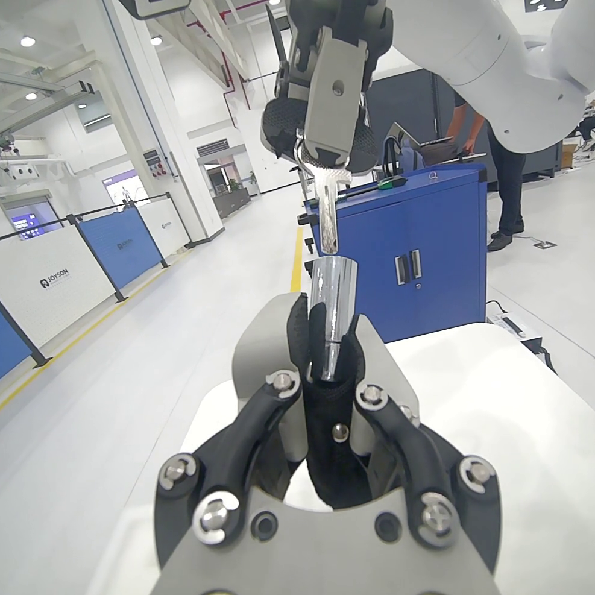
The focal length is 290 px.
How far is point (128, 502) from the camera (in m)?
1.09
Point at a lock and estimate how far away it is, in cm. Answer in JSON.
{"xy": [333, 314], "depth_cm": 11.6}
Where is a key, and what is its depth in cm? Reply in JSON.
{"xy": [328, 211], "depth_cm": 13.5}
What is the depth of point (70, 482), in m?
1.25
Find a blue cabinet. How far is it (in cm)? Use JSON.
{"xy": [436, 252], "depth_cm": 107.7}
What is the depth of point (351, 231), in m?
1.01
